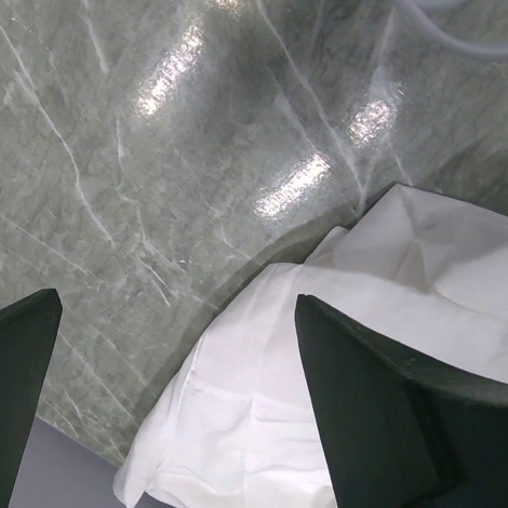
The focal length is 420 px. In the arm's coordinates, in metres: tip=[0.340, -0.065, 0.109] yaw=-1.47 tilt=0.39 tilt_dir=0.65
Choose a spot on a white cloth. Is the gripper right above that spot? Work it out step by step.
White cloth: pixel (438, 272)
Going straight down, the gripper lands at: (222, 190)
Gap right in the picture: about 0.102 m
Gap up in the picture: about -0.009 m
Picture right, in the arm's axes = (cos(yaw), sin(yaw)) = (cos(-1.47), sin(-1.47)) = (0.101, -0.995)
Picture up, in the arm's axes = (-sin(yaw), cos(yaw)) = (0.995, 0.101)
Move = gap right * picture right + gap up * picture up = 0.102 * (0.101, -0.995) + (-0.009) * (0.995, 0.101) = (0.001, -0.102) m
Goal = tip + move = (0.340, -0.065) + (0.001, -0.102) = (0.341, -0.167) m
Distance to move = sqrt(0.001^2 + (-0.102)^2) = 0.102 m
Lined up (within 0.02 m)? 0.102 >= 0.02, so no
